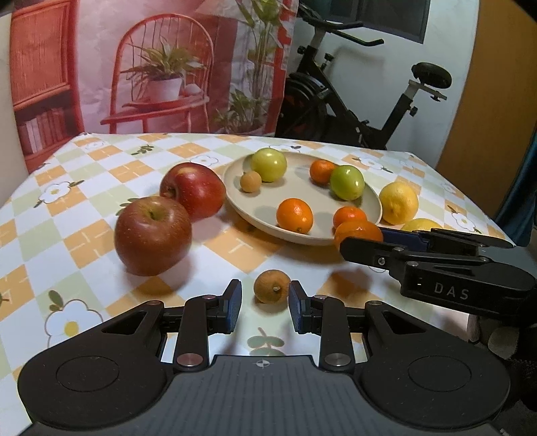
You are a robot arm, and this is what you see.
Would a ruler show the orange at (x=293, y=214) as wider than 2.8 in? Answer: no
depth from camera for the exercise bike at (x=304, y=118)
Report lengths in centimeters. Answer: 134.2 cm
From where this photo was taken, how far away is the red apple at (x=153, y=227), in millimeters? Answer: 172 mm
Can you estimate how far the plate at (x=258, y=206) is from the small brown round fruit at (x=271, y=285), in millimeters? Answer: 138 mm
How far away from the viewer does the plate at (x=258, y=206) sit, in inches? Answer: 11.4 in
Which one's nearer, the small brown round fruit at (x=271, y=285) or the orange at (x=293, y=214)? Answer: the small brown round fruit
